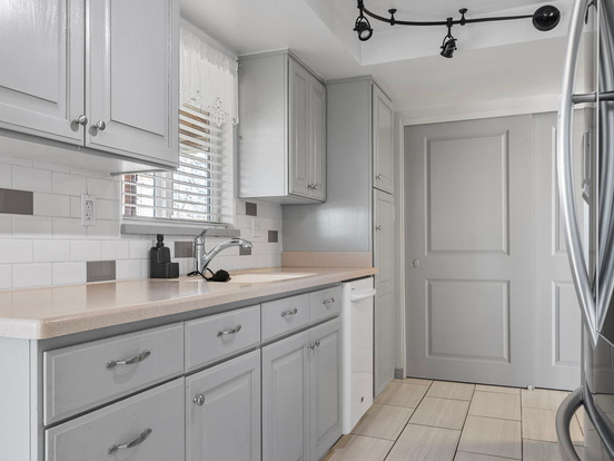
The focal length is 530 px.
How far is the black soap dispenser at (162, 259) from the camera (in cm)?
234.8
